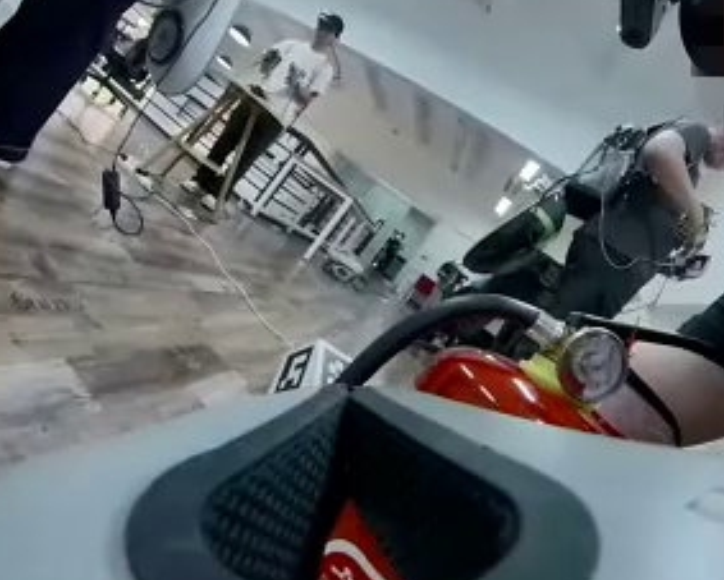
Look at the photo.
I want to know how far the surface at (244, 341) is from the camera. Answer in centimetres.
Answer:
Approximately 107.9 centimetres.
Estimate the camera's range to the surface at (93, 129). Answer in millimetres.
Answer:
Approximately 1820 millimetres.
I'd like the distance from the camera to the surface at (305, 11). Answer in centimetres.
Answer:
Approximately 380.8 centimetres.
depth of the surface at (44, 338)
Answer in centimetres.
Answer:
Approximately 50.3 centimetres.
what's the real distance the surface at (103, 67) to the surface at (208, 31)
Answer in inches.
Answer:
Approximately 121.0 inches.
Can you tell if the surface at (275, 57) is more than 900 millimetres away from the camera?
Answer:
Yes.
